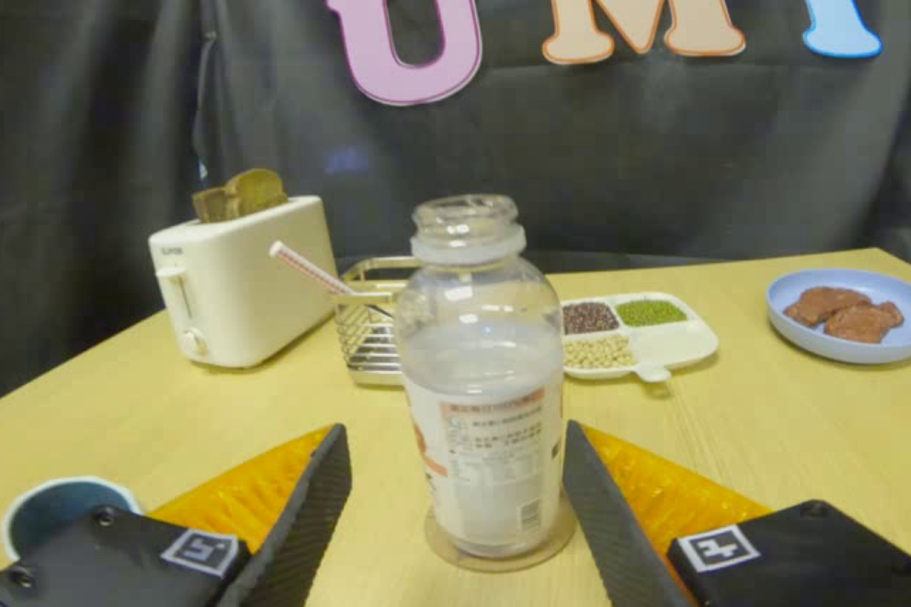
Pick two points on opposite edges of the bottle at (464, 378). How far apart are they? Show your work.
True span ≈ 5.4 cm
Edge pixels: (403, 383), (564, 370)
Span in the image = √((564 - 403)² + (383 - 370)²) = 162 px
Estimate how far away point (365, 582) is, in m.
0.17
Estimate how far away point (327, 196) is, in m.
0.87
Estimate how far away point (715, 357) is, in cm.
33.2
